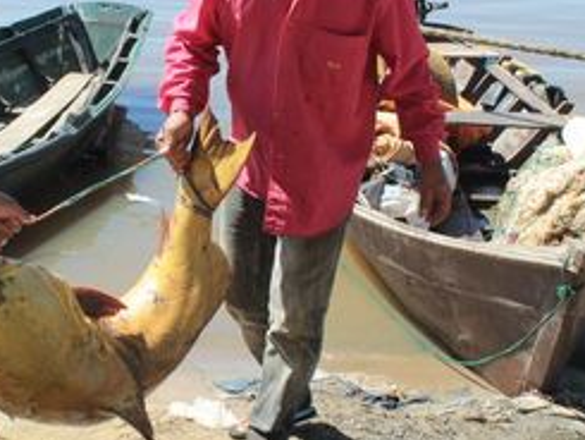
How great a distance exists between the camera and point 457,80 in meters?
9.22

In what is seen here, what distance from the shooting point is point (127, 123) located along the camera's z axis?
35.2ft

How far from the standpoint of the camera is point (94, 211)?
821cm

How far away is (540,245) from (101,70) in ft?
16.0

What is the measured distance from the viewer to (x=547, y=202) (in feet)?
19.1

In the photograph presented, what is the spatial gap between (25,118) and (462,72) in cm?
334

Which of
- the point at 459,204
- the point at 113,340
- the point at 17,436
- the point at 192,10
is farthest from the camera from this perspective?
the point at 459,204

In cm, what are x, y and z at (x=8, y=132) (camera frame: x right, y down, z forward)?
(-203, -63, 827)

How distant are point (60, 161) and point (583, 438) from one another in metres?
4.36

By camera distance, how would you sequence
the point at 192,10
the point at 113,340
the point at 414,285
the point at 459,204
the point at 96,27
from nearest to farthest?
the point at 113,340 < the point at 192,10 < the point at 414,285 < the point at 459,204 < the point at 96,27

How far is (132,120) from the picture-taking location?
1080 centimetres

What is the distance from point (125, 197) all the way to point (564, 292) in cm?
430

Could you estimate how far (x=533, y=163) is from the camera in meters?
6.49

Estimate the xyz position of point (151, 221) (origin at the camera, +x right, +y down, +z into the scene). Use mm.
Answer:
(-967, 8, 8046)

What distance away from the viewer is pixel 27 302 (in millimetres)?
2744

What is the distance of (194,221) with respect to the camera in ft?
11.0

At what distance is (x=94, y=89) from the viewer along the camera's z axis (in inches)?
346

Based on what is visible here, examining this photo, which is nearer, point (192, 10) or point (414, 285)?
point (192, 10)

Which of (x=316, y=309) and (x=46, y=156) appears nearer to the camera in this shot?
(x=316, y=309)

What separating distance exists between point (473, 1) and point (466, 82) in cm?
782

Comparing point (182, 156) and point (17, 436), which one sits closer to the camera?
point (182, 156)

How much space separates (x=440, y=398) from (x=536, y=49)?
6.50 ft

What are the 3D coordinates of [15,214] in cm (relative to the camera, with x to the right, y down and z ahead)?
(-71, -2, 298)
